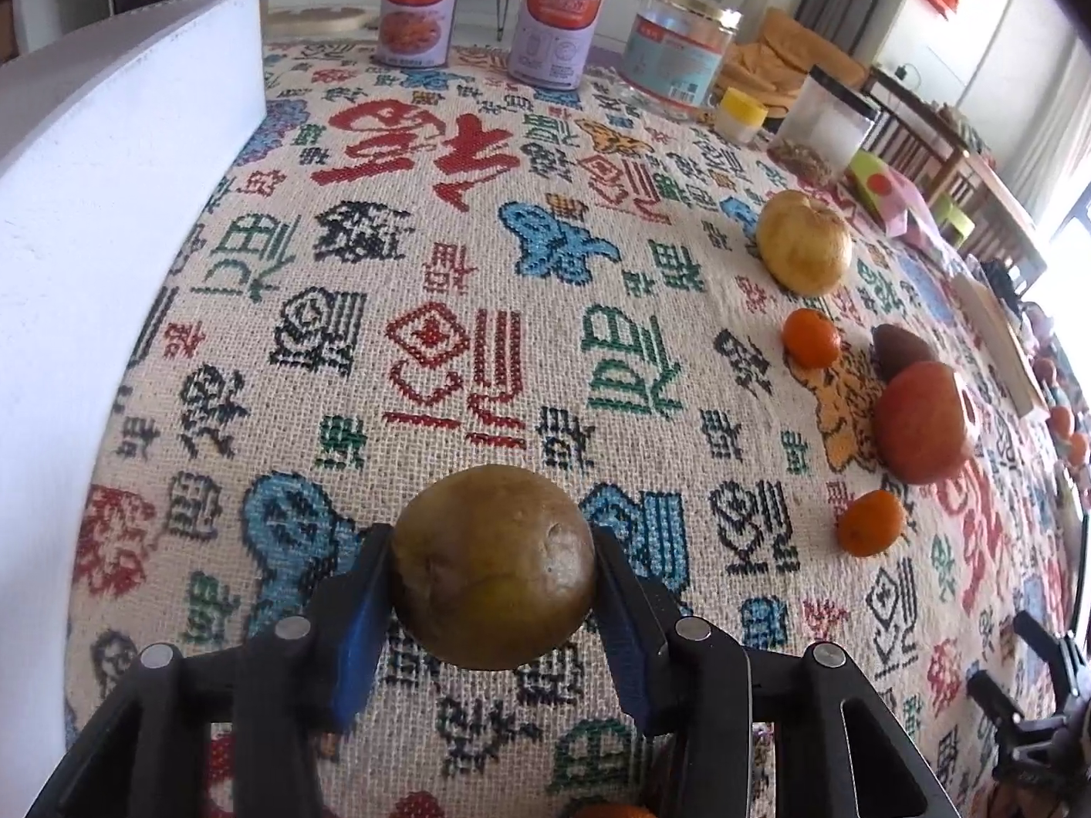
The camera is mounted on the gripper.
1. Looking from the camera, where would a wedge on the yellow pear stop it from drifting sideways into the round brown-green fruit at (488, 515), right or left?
left
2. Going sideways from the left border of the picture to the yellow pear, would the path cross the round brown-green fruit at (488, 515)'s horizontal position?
yes
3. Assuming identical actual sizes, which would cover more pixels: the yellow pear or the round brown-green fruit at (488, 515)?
the round brown-green fruit
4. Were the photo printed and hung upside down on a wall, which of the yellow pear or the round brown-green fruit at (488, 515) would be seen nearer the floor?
the yellow pear
